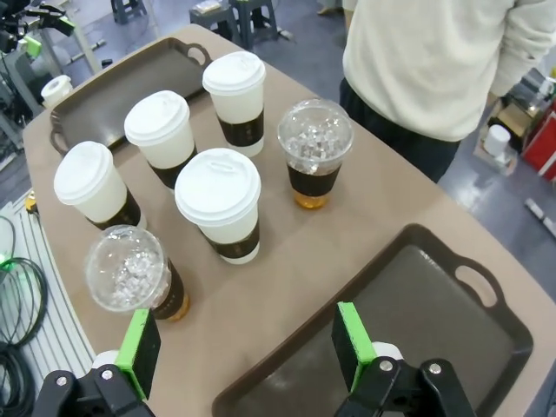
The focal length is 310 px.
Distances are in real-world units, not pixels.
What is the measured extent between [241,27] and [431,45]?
6.580 feet

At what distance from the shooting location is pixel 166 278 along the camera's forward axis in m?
0.322

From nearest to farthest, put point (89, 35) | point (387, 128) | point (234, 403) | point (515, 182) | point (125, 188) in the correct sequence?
point (234, 403), point (125, 188), point (387, 128), point (515, 182), point (89, 35)

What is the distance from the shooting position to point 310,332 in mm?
380

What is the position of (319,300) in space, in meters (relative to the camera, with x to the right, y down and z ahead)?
(0.055, 0.112, 0.412)

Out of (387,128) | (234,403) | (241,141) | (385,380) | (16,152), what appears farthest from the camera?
(16,152)

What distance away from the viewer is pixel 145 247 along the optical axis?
292 mm

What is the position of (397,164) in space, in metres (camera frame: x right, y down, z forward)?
(0.207, -0.091, 0.518)

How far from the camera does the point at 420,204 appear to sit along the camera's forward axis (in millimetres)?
476

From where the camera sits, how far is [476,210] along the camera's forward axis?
1.454 metres

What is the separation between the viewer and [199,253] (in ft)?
1.488

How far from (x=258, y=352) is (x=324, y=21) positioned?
287.8 cm

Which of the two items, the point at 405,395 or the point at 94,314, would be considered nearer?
the point at 405,395

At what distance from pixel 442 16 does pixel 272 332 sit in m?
0.551

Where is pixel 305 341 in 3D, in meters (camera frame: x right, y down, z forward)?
(0.034, 0.160, 0.381)

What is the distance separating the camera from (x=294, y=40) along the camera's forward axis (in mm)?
2274

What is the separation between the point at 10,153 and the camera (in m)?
1.780

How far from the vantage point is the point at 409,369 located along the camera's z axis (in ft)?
0.297

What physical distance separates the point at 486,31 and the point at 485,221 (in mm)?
1332

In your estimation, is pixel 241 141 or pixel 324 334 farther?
pixel 241 141

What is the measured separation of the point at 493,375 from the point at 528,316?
4.65 inches

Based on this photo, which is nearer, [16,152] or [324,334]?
[324,334]

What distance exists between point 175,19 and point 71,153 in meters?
2.993
